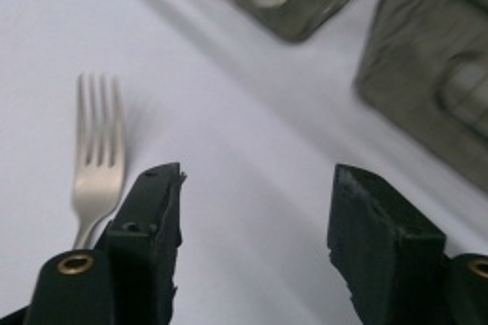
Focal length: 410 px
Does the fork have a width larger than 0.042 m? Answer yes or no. No.
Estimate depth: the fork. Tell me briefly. Around 0.190 m.
